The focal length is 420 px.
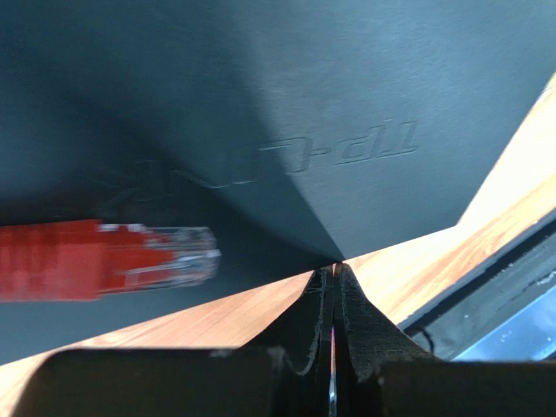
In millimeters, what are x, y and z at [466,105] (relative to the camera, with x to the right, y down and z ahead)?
(50, -28, 106)

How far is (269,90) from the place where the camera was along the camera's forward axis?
3.31 inches

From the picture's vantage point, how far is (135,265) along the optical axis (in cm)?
9.7

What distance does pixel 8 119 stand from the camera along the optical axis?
7.5 centimetres

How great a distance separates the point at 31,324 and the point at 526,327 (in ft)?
1.584

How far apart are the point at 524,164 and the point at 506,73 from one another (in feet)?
0.373

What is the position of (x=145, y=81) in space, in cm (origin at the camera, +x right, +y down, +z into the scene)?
(-2.2, -2.2, 7.6)

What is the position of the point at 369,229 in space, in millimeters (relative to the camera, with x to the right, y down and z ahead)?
(30, 7, 136)

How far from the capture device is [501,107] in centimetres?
11.2

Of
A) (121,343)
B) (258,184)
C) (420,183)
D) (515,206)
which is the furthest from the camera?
(515,206)

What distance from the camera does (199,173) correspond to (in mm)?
95

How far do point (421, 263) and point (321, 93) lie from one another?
163 millimetres

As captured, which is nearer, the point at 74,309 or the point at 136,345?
the point at 74,309

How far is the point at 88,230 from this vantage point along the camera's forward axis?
3.68 inches

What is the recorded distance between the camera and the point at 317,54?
81mm

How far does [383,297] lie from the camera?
0.233m

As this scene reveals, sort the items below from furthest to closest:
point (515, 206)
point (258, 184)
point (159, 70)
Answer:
point (515, 206), point (258, 184), point (159, 70)

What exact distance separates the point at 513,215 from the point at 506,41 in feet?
0.552

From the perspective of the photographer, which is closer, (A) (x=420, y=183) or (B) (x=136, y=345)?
(A) (x=420, y=183)

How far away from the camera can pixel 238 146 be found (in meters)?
0.092

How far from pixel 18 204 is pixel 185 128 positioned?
0.035 metres

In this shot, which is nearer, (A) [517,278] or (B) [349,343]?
(B) [349,343]
